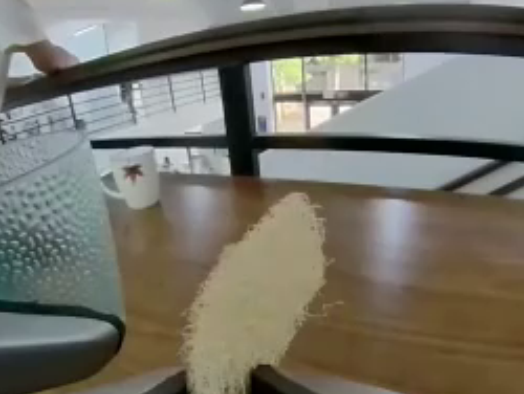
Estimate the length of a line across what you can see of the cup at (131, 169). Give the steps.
True size ≈ 9.7 cm
Endpoints: (131, 149), (131, 206)
Size in pixels = 206 - 149 = 57 px
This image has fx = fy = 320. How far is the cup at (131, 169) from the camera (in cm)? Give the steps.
Distance from the camera = focal length · true size / size in pixels = 320 · 9.7 / 57 = 54.5 cm
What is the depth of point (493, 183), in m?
1.575
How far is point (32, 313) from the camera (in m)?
0.093
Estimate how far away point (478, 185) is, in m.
1.618
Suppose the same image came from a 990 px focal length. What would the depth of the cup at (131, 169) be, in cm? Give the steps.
Distance from the camera = focal length · true size / size in pixels = 990 · 9.7 / 57 = 168.5 cm
